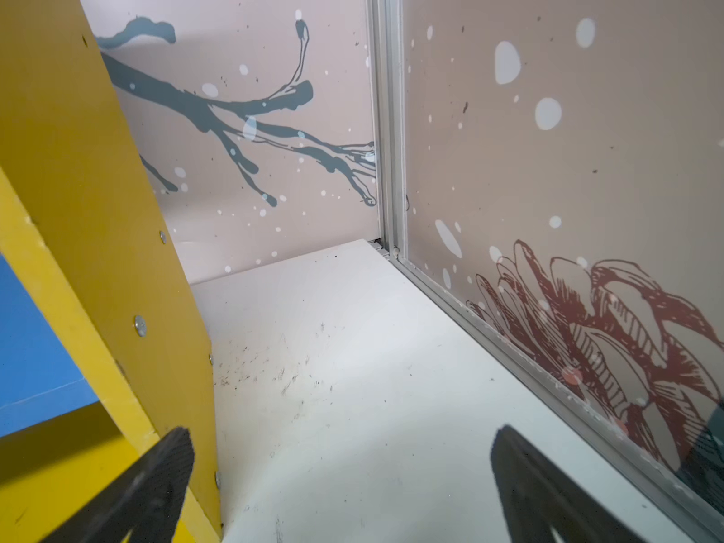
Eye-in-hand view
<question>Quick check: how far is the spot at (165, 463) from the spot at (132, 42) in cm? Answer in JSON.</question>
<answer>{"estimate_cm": 46.5}</answer>
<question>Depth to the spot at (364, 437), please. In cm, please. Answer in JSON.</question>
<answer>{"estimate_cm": 24.4}</answer>
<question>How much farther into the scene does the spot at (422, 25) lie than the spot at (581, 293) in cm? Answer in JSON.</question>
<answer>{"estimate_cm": 8.9}</answer>
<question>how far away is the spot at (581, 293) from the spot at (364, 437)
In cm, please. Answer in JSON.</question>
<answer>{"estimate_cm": 21.6}</answer>
